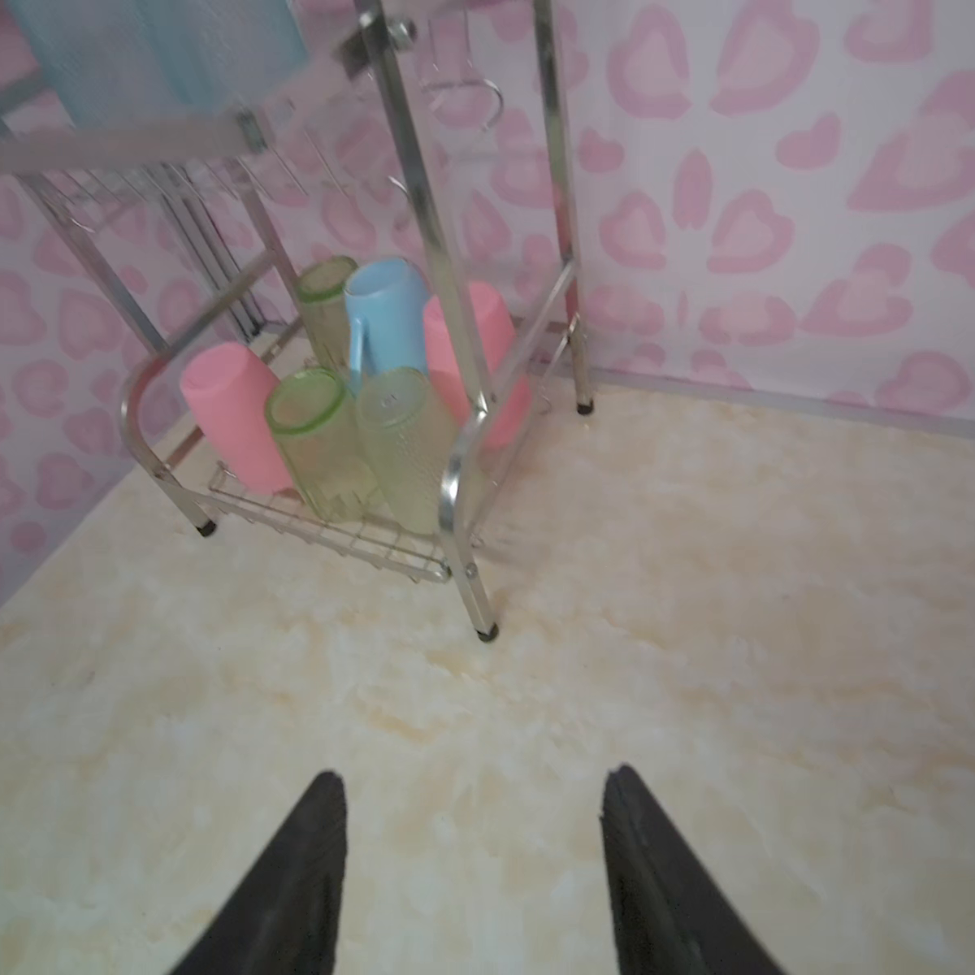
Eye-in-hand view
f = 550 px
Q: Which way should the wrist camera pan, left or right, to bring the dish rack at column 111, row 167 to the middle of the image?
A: Left.
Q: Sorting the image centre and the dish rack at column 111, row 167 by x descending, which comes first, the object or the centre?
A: The centre.
